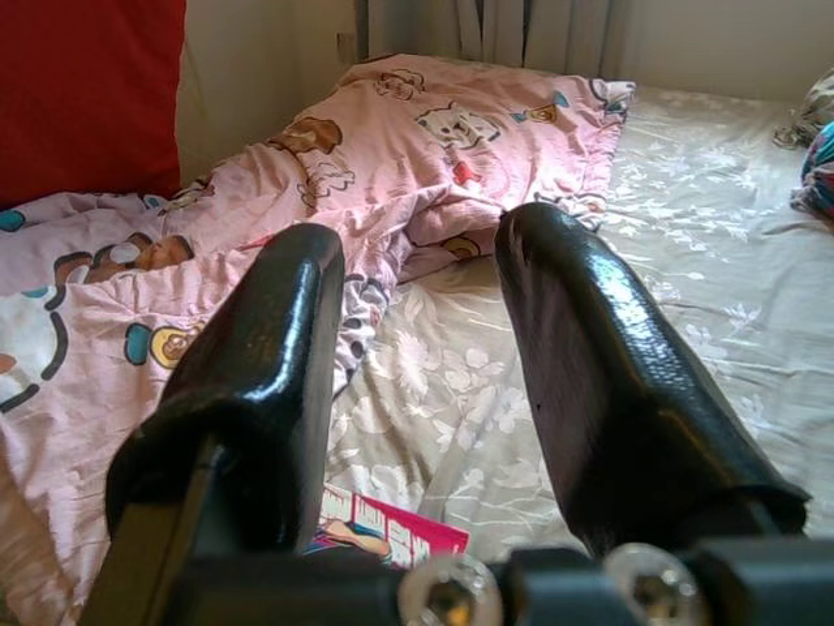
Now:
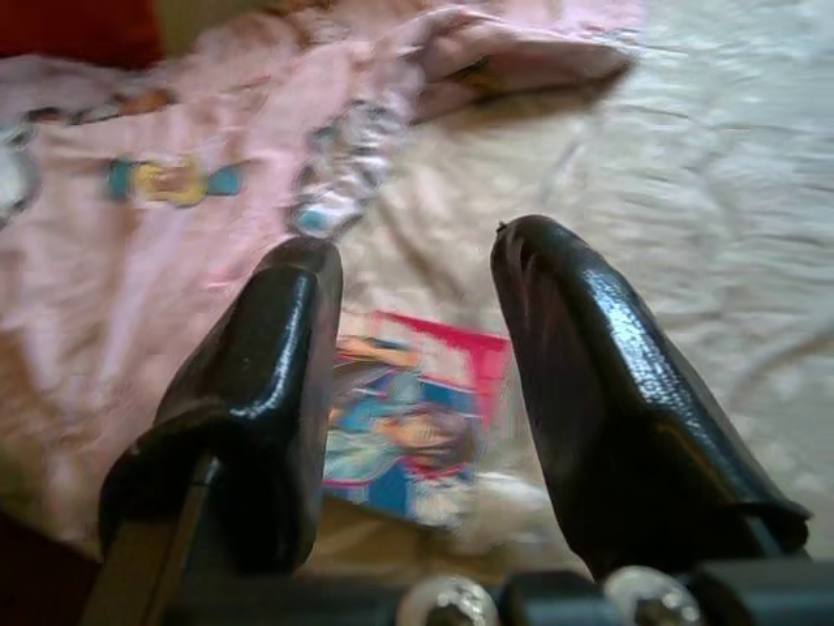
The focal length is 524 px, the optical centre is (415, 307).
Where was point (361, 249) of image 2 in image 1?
[345, 422]
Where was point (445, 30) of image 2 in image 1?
[432, 205]
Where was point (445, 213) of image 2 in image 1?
[421, 386]
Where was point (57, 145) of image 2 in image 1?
[86, 306]
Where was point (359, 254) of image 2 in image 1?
[343, 428]
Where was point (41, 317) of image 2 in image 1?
[63, 482]
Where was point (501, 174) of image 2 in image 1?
[473, 345]
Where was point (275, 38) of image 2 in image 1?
[284, 181]
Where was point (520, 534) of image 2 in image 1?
out of view
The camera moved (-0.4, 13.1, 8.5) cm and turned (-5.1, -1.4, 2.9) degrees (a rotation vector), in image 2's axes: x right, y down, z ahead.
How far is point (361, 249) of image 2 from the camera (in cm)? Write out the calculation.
In image 1: (345, 422)
Lens distortion: small
Without the rotation = (345, 422) rotated by (5.1, 1.4, -2.9) degrees = (364, 377)
Parallax in y = 377 − 249 = 128 px
Pixels from centre = 377 − 307 = 70 px
Depth = (focal length × move down − pixels from centre × move ahead) / parallax = (524 × 13.1 − 70 × 8.5) / 128 = (6864.4 − 595) / 128 = 6269.4 / 128 = 49.0 cm
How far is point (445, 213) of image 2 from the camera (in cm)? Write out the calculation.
In image 1: (421, 386)
Lens distortion: small
Without the rotation = (421, 386) rotated by (5.1, 1.4, -2.9) degrees = (436, 338)
Parallax in y = 338 − 213 = 125 px
Pixels from centre = 338 − 307 = 31 px
Depth = (focal length × move down − pixels from centre × move ahead) / parallax = (524 × 13.1 − 31 × 8.5) / 125 = (6864.4 − 263.5) / 125 = 6600.9 / 125 = 52.8 cm
